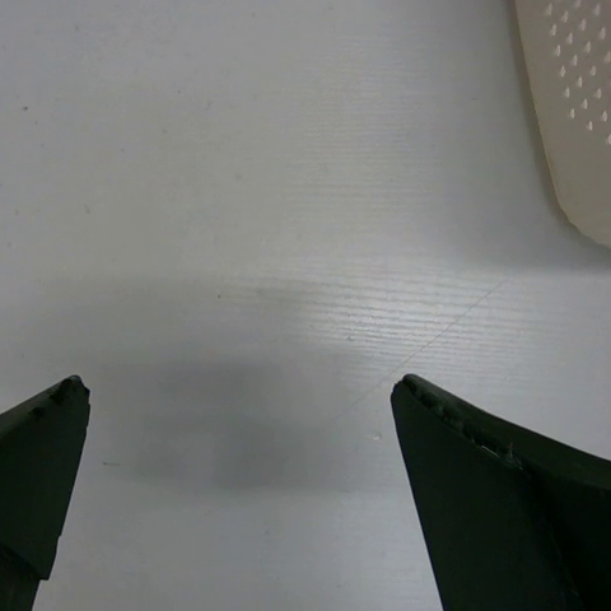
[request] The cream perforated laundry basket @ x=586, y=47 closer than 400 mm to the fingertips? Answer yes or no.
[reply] yes
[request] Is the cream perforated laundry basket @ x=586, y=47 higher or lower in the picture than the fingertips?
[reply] higher
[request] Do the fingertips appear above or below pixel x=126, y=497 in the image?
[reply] above
